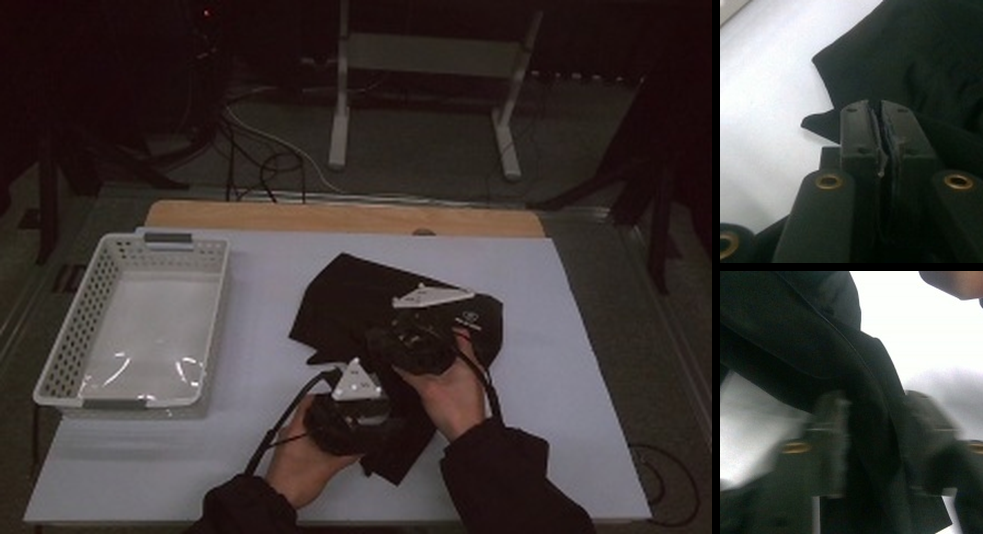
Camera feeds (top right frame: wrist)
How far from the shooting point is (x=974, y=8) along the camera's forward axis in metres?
0.250

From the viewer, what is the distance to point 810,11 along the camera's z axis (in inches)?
11.48

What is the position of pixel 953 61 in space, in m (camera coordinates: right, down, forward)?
(0.072, -0.050, 0.233)

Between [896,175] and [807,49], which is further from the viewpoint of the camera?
[807,49]

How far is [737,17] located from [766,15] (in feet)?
0.096

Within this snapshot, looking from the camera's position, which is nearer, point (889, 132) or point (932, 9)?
point (889, 132)

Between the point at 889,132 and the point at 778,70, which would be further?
the point at 778,70

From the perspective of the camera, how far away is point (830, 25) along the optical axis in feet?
0.919

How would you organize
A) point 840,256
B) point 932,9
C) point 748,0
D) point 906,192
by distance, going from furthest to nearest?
point 748,0
point 932,9
point 906,192
point 840,256

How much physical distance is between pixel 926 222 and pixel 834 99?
0.551 ft

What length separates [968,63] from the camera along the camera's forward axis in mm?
231

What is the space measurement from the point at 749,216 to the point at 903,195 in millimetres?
157

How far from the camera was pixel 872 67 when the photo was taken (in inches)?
9.53

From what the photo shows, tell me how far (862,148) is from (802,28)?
8.89 inches

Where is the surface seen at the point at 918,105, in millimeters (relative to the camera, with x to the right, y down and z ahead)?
(44, -17, 220)

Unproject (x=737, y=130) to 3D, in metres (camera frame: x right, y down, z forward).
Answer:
(-0.085, -0.001, 0.245)

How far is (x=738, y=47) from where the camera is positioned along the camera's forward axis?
285 millimetres

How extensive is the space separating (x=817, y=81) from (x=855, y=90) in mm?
35

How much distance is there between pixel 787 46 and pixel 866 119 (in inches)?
7.70

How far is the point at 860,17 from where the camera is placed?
27.8cm

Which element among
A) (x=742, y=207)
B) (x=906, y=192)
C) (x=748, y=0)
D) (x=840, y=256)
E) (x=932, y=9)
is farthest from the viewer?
(x=748, y=0)

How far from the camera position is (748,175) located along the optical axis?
22.6 centimetres

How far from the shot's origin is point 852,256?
55 mm
